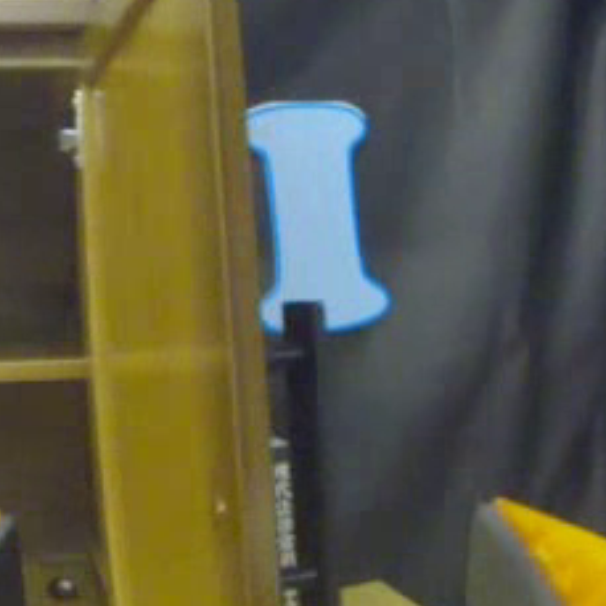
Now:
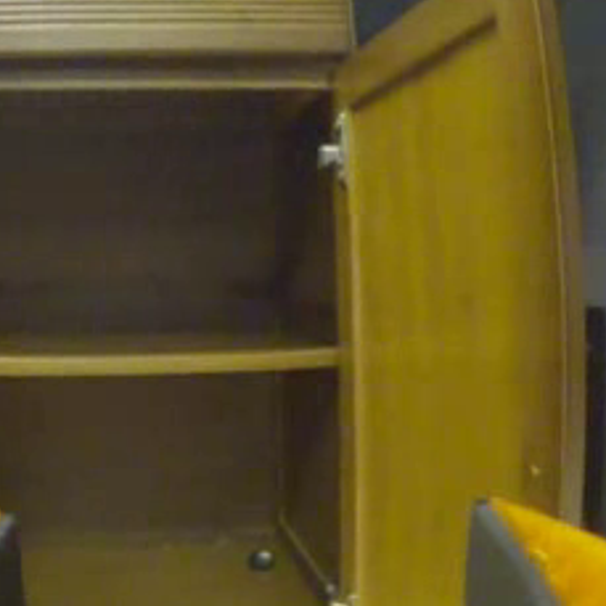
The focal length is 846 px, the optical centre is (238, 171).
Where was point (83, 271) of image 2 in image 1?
out of view
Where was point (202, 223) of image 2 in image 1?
out of view
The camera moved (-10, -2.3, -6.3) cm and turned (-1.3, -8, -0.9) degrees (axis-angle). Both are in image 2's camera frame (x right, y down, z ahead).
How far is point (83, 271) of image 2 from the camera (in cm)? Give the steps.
Same point in image 1: out of view, so can't triangulate
Depth by eye ≈ 90.8 cm
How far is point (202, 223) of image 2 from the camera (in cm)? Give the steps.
Same point in image 1: out of view, so can't triangulate
Depth by eye ≈ 94.4 cm
